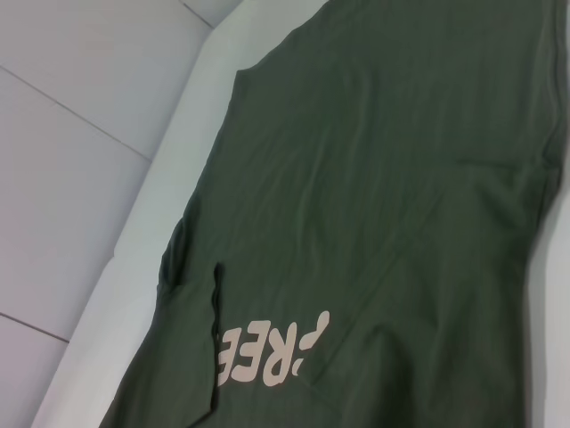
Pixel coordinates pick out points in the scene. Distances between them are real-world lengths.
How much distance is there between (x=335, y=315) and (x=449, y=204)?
0.371 ft

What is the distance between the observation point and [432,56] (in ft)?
1.538

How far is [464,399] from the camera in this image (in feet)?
0.893

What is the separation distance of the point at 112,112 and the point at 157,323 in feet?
1.978

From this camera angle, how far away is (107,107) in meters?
1.091

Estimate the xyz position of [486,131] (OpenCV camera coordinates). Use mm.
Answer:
(131, -57, 364)

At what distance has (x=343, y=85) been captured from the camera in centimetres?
57.9

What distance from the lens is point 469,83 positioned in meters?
0.407

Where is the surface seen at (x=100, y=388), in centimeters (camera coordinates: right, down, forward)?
(-24.5, 22.2, 70.0)

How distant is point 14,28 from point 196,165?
1.557 feet

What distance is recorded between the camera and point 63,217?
98.2 cm

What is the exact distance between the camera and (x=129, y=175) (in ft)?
3.557

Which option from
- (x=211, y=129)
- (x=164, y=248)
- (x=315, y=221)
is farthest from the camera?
(x=211, y=129)

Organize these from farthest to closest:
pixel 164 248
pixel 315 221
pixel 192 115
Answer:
pixel 192 115 → pixel 164 248 → pixel 315 221

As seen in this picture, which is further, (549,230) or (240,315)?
(240,315)

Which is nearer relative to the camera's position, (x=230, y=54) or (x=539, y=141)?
(x=539, y=141)

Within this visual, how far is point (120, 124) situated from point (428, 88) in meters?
0.801

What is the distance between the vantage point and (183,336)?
57.6 cm

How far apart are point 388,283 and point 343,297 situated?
44 millimetres

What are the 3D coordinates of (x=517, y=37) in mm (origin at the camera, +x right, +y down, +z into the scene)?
(162, -128, 391)

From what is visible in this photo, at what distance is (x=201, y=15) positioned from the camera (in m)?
1.281

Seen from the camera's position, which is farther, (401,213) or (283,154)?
(283,154)

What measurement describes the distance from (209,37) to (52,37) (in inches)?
14.47
